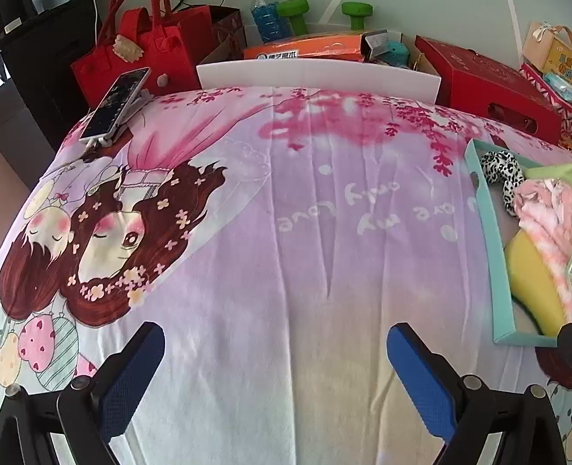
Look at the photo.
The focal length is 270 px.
Judging from the image, how far is point (347, 327) from point (299, 430) in centimeters? Round it.
around 8 centimetres
Let me know how far beyond point (299, 430) point (150, 293) sits along the viewing direction. (in centimeters) Round it.
around 6 centimetres
From the camera, how far is point (149, 212) in centimeters? Round it.
around 24 centimetres
Guess how far point (351, 58) is from the lens. (in centimeters) Round it.
around 35 centimetres
distance camera point (347, 327)
(in centimeters) Round it.
around 17 centimetres
distance camera point (372, 445)
(in centimeters) Round it.
around 13 centimetres
